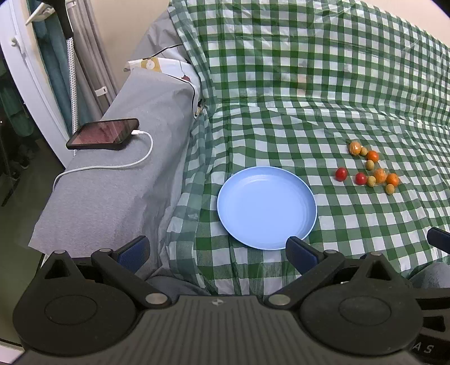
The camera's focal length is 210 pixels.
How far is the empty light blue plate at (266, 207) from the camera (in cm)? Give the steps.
Real size ≈ 20.0 cm
Opposite edges: (216, 208), (317, 208)
Size in pixels = 317 − 216 = 101 px
Depth = focal length × real size ÷ size in pixels = 210 × 20.0 ÷ 101 = 41.6 cm
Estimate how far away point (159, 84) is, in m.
0.476
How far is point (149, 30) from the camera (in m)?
0.529
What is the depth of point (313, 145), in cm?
53.1
